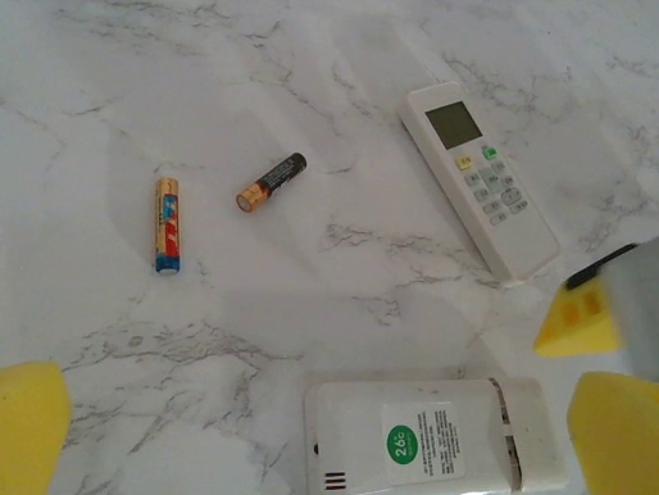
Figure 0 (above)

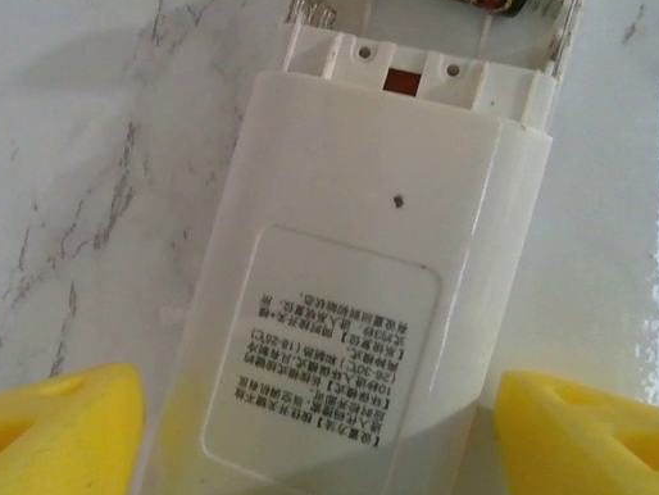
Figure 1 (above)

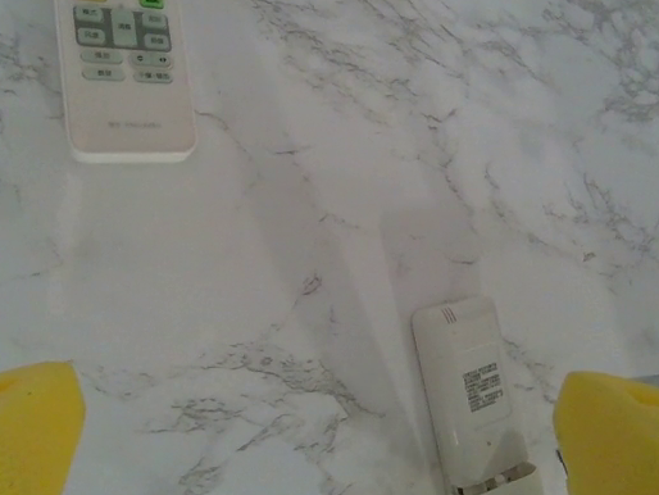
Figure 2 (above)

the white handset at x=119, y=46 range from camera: 8.4 in
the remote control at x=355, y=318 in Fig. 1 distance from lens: 3.2 in
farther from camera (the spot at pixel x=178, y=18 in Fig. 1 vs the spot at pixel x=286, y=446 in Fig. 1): the spot at pixel x=178, y=18 in Fig. 1
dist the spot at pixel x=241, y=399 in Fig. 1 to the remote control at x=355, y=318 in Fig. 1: 0.9 in
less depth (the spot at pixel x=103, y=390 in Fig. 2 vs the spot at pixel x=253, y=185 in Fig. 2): the spot at pixel x=103, y=390 in Fig. 2
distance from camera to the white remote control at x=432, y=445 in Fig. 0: 8.7 in
